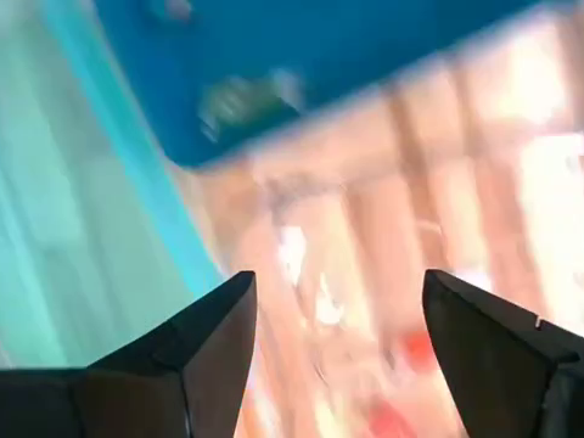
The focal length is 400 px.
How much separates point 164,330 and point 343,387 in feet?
0.81

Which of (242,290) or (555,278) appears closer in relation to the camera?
(242,290)

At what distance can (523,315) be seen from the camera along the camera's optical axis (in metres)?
0.07

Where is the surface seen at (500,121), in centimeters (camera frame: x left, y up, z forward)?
(-13.8, 6.5, 25.5)

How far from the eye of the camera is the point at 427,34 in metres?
0.25

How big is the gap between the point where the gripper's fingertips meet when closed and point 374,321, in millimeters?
184

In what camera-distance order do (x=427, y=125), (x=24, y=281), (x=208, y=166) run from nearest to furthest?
1. (x=208, y=166)
2. (x=427, y=125)
3. (x=24, y=281)

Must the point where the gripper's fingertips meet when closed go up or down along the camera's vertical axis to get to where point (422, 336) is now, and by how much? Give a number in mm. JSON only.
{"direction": "down", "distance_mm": 65}

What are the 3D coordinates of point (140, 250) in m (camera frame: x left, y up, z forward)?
(0.106, -0.022, 0.280)

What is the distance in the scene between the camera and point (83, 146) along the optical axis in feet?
0.89

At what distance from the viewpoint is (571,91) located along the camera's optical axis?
0.818 feet

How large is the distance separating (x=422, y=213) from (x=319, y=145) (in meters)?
0.08

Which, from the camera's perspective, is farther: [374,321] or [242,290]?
[374,321]

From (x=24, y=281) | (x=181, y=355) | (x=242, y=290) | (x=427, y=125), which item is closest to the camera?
(x=181, y=355)

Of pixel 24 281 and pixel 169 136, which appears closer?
pixel 169 136

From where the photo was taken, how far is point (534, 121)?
0.25 m

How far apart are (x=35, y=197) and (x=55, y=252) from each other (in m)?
0.04

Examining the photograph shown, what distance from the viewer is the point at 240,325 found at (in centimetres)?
8.6

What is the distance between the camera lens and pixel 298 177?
267 millimetres

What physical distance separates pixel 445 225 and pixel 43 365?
0.31 metres

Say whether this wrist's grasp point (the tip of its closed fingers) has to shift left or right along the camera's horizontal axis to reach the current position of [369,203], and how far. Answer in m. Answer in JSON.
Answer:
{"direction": "right", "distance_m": 0.038}

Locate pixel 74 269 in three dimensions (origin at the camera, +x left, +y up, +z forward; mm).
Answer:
(154, -36, 285)

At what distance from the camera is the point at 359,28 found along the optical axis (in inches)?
9.91

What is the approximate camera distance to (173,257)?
0.918 feet

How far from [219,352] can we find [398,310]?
226mm

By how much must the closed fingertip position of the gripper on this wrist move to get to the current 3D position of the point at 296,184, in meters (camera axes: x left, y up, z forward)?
(0.012, 0.042, 0.160)

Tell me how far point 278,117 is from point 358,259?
0.11 m
